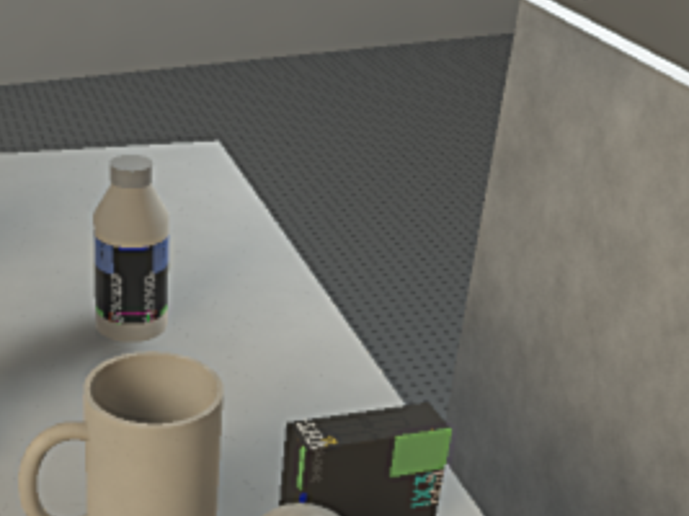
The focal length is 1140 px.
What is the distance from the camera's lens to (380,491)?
0.633 m

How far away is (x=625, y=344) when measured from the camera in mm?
1110

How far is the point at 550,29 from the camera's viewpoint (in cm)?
120.5

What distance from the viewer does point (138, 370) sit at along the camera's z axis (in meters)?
0.599
